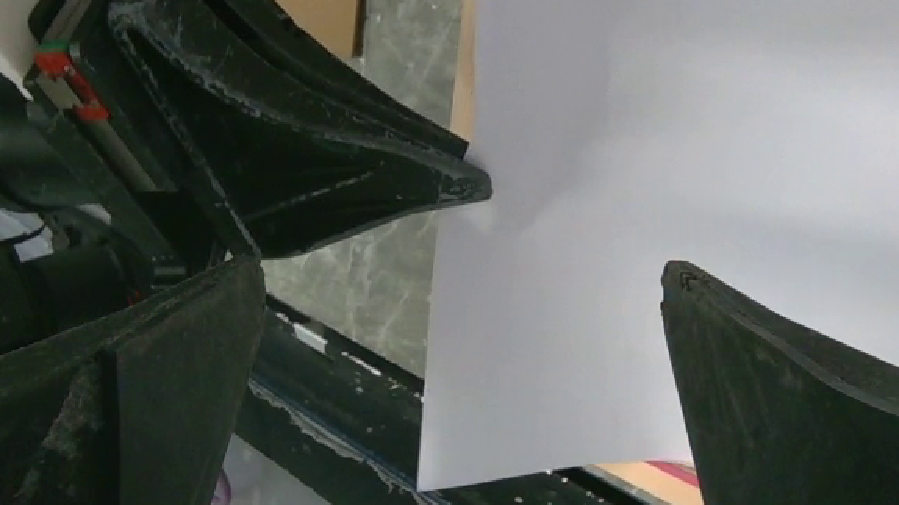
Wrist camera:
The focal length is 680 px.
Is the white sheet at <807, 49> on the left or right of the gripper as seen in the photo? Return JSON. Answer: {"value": "right"}
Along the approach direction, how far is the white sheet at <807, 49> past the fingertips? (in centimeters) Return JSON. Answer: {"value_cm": 11.3}
